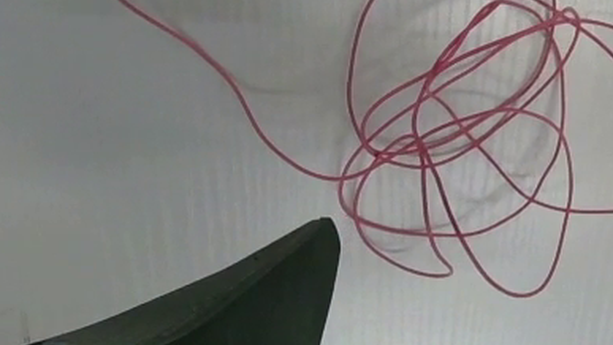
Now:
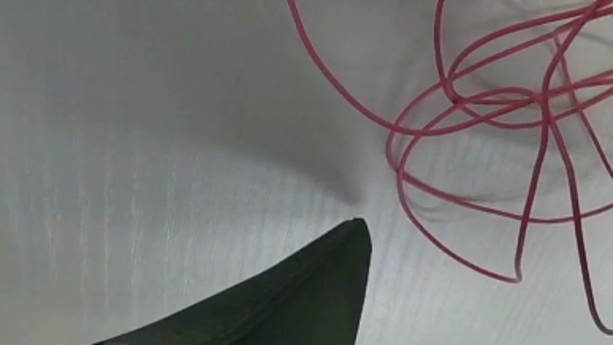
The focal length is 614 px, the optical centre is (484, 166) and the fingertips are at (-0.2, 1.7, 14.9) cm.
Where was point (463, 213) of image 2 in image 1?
[412, 241]
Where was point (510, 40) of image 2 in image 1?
[407, 104]
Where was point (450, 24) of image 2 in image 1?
[361, 103]
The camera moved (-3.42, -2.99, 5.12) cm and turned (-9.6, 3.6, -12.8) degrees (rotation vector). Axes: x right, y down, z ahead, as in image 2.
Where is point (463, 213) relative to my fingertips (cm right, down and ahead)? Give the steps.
Same point in image 1: (412, 241)
Lens distortion: small
Without the rotation = (412, 241) rotated by (9.6, -3.6, 12.8) degrees = (370, 117)
Disparity in y = 117 − 213 = -96 px
Pixels from centre = 117 − 166 = -49 px
Depth = (focal length × move down − pixels from centre × move ahead) ÷ disparity = (614 × (-2.99) − (-49) × 5.12) ÷ (-96) = (-1835.86 − (-250.88)) ÷ (-96) = -1584.98 ÷ (-96) = 16.5 cm
Right of the camera = (x − centre x) × depth ÷ focal length = (463 − 484) × 16.5 ÷ 614 = -0.6 cm
Down from the camera = (y − centre y) × depth ÷ focal length = (213 − 166) × 16.5 ÷ 614 = 1.3 cm
Offset = (right, down, depth) − fingertips = (-0.6, 1.3, 16.5) − (-0.2, 1.7, 14.9) = (-0.4, -0.4, 1.6) cm
Would closing now pinch that exact spot? maybe
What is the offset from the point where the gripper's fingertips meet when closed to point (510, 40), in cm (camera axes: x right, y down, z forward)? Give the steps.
Same point in image 1: (407, 104)
Lens distortion: small
Without the rotation = (407, 104) rotated by (9.6, -3.6, 12.8) degrees = (393, -24)
Disparity in x = 393 − 510 = -117 px
Pixels from centre = 393 − 484 = -91 px
Depth = (focal length × move right − pixels from centre × move ahead) ÷ disparity = (614 × (-3.42) − (-91) × 5.12) ÷ (-117) = (-2099.88 − (-465.92)) ÷ (-117) = -1633.96 ÷ (-117) = 14.0 cm
Right of the camera = (x − centre x) × depth ÷ focal length = (510 − 484) × 14.0 ÷ 614 = 0.6 cm
Down from the camera = (y − centre y) × depth ÷ focal length = (40 − 166) × 14.0 ÷ 614 = -2.9 cm
Offset = (right, down, depth) − fingertips = (0.6, -2.9, 14.0) − (-0.2, 1.7, 14.9) = (0.8, -4.6, -0.9) cm
Would closing now pinch that exact spot? no
